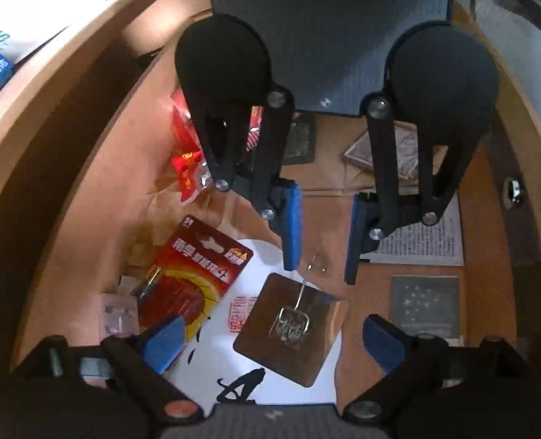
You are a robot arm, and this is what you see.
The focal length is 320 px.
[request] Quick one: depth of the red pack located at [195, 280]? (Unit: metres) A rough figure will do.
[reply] about 0.24 metres
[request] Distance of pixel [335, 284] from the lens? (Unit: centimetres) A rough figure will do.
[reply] about 21 centimetres
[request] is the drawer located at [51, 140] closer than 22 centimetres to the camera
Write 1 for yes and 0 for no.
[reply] 0
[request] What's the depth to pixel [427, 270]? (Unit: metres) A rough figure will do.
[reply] about 0.19 metres
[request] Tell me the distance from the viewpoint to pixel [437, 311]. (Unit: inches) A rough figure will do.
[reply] about 7 inches
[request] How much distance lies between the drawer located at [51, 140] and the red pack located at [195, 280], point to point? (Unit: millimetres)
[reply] about 343 millimetres
